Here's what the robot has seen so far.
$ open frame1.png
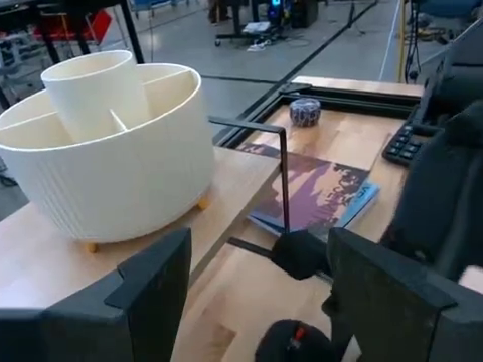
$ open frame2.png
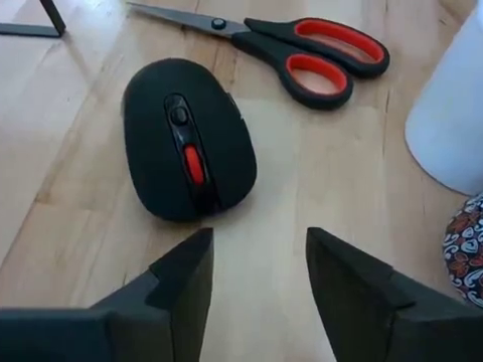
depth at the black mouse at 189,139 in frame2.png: 150 mm.
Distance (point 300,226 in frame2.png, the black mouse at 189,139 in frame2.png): 70 mm.
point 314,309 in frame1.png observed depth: 343 mm.
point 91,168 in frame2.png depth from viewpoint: 182 mm.
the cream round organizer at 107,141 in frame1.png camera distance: 179 mm.
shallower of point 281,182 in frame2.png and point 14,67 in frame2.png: Point 281,182 in frame2.png.
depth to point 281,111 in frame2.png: 203 mm.
